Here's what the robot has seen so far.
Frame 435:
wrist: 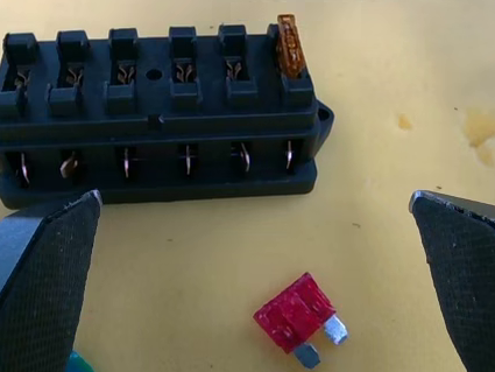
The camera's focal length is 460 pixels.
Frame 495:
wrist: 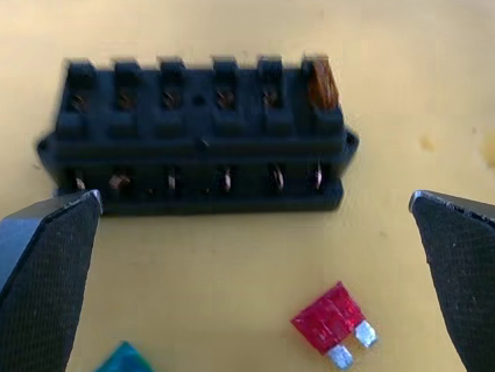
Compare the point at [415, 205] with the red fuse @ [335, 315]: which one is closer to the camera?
the point at [415, 205]
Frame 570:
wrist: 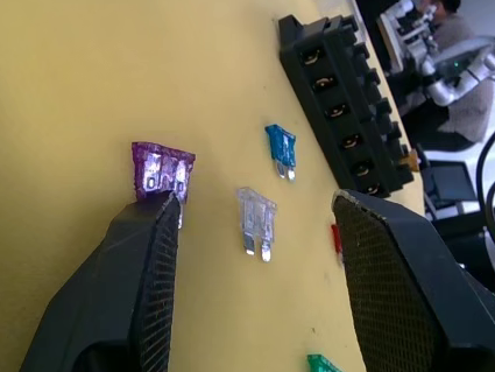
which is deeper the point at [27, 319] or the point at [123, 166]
the point at [123, 166]
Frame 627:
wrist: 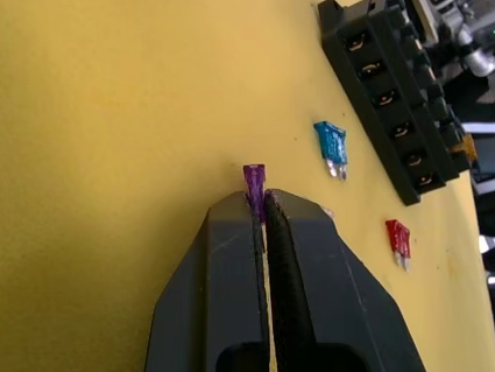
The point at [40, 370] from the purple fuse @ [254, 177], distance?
59 mm
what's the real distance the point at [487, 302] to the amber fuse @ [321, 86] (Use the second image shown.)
88 mm
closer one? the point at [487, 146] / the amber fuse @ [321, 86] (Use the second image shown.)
the amber fuse @ [321, 86]
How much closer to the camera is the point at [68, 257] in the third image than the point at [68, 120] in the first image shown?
43 mm
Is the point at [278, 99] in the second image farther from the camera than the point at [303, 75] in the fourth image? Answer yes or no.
no
